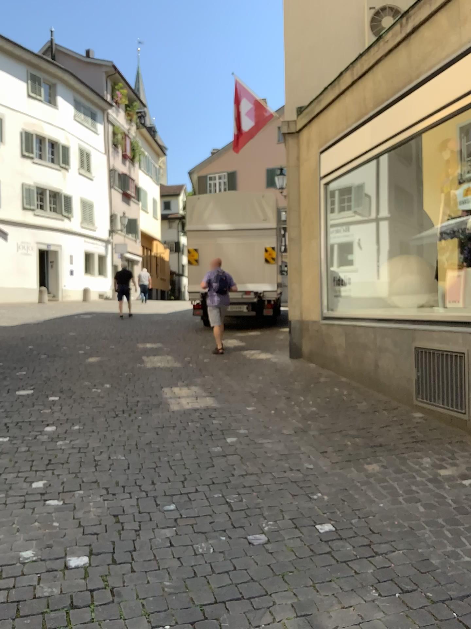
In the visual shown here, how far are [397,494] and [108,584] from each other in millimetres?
1937

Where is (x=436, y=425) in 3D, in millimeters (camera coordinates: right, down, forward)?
(1816, 1018, 4781)

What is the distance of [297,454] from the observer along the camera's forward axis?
411 centimetres

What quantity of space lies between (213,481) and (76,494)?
0.90 metres

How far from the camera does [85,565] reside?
2543mm

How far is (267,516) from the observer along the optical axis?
10.2ft

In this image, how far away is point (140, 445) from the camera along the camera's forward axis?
4324 millimetres

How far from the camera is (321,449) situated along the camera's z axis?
4.22 m

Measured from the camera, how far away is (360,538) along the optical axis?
2871mm

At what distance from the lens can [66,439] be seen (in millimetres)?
4387

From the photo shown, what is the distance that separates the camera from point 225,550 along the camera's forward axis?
2729 millimetres

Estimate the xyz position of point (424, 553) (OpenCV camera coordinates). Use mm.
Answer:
(973, 1242, 2730)

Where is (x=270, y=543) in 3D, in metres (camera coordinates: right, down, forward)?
(0.18, 1.23, 2.81)

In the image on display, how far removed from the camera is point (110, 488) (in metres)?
3.44
